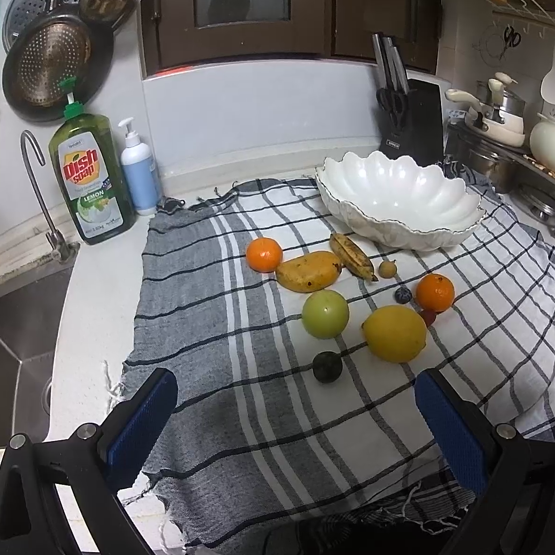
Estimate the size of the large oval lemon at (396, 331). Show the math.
True size ≈ 5.5 cm
Endpoints: (374, 354), (416, 312)
Size in pixels = √((416 − 374)² + (354 − 312)²) = 59 px
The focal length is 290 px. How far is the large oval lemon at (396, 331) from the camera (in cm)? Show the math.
Distance from the camera = focal length × true size ÷ size in pixels = 290 × 5.5 ÷ 59 = 27.0 cm
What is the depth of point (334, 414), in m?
0.238
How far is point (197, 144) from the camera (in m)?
0.502
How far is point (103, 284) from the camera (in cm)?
35.5
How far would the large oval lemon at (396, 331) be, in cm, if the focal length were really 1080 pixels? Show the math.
Distance from the camera = focal length × true size ÷ size in pixels = 1080 × 5.5 ÷ 59 = 100.7 cm
